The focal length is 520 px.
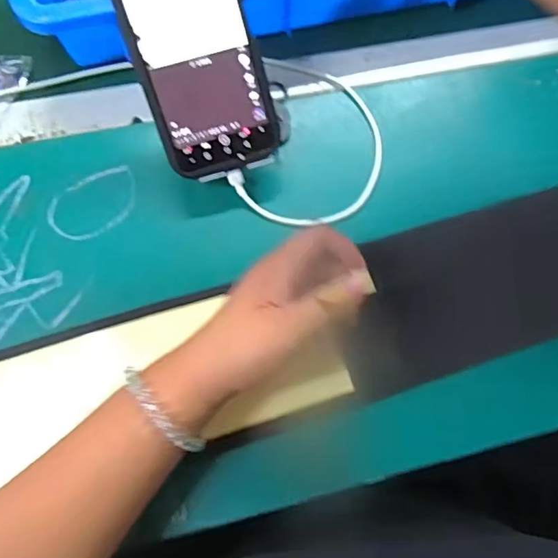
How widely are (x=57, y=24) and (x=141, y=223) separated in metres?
0.163

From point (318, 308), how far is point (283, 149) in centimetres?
17.6

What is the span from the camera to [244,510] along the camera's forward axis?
0.359 meters

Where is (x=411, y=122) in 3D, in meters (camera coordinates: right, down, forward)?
(0.113, -0.136, 0.427)

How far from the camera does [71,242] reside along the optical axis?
39.5 centimetres

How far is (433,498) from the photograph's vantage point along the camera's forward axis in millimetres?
484

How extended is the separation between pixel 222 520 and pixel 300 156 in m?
0.267

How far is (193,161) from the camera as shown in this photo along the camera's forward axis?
1.239ft

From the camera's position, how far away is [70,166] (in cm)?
41.3

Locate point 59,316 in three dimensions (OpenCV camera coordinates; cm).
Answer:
(-15.3, 2.2, 38.3)

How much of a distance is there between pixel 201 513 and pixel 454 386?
189mm

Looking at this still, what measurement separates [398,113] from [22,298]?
1.062 ft

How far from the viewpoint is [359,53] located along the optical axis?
45.0 cm

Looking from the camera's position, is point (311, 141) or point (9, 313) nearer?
point (9, 313)

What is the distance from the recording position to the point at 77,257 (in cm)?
39.4

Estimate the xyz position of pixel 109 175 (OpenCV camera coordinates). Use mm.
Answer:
(-131, -85, 412)

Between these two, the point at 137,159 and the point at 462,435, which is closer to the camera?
the point at 462,435

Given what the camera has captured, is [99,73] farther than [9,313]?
Yes

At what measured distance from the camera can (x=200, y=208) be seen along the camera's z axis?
40.6 centimetres

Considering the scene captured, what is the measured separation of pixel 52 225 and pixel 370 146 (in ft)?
0.831

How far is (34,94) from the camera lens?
0.434 m
